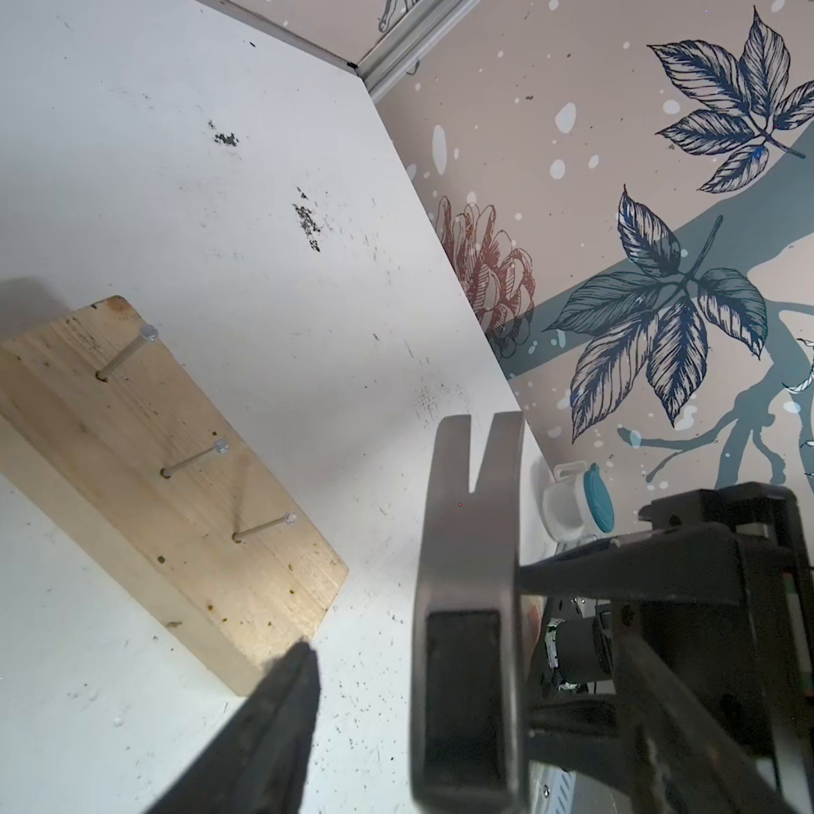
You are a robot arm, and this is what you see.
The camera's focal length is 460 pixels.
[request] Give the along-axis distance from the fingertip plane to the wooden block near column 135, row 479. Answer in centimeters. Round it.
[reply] 12 cm.
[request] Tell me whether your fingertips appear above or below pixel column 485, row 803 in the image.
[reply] Above.
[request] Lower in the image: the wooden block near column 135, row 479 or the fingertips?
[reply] The fingertips.
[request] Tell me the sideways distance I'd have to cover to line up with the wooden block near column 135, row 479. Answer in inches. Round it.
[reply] Left by 6 in.
